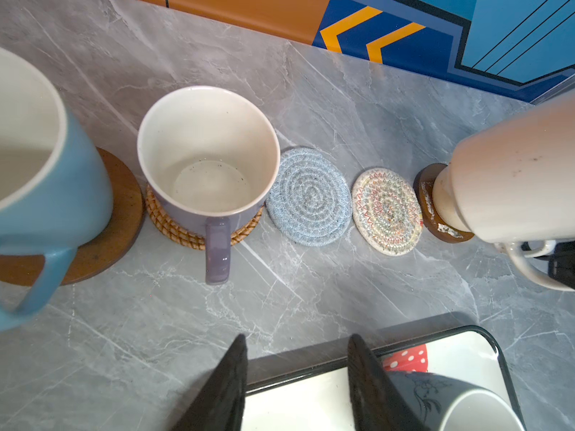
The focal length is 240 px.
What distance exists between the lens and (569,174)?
132mm

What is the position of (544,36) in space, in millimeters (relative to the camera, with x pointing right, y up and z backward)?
(449, 292, -395)

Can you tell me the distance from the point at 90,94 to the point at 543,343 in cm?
61.2

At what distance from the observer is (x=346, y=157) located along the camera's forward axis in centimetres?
30.8

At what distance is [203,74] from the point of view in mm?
280

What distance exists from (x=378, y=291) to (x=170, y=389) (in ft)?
0.69

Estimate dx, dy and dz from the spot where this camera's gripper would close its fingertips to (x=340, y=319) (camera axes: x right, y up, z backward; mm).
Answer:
(51, -50, -151)

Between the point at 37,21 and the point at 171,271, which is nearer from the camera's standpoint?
the point at 171,271

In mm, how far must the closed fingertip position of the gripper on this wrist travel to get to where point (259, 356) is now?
141

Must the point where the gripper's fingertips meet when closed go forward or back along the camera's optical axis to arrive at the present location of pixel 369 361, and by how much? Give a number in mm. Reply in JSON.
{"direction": "back", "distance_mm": 19}

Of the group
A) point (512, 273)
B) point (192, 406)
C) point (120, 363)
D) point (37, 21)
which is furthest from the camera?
point (512, 273)

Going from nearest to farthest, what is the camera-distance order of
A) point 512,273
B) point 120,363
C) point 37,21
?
1. point 120,363
2. point 37,21
3. point 512,273

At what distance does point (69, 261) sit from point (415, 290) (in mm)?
323

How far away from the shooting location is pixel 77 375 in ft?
0.59

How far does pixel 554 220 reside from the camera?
0.15 m

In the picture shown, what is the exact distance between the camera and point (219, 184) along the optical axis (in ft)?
0.77

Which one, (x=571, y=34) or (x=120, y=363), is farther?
(x=571, y=34)

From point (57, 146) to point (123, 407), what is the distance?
174 millimetres

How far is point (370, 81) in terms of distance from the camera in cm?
36.5

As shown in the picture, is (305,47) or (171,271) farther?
(305,47)

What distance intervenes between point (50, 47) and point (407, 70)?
0.51m

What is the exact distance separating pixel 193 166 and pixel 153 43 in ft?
0.50

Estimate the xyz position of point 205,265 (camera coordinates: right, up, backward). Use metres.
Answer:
(-0.074, -0.042, -0.224)

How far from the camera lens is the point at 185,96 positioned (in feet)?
0.54

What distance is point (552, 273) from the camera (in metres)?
0.15

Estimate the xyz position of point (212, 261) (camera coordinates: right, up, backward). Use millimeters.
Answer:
(-46, -26, -153)

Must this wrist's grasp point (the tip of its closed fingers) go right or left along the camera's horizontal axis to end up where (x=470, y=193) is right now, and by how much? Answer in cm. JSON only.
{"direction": "right", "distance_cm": 13.8}
